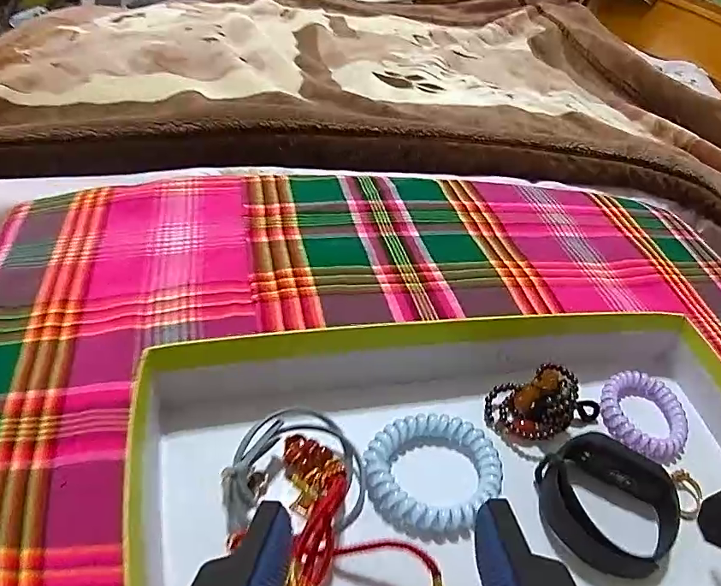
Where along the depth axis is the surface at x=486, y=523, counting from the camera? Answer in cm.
~10.5 cm.
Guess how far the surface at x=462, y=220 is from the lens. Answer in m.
~0.361 m.
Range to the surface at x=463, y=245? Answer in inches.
~13.3 in.
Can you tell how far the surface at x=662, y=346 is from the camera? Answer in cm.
~26.2 cm.
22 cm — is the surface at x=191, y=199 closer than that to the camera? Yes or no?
No.
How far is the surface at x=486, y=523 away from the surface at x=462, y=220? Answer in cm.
~27.9 cm.
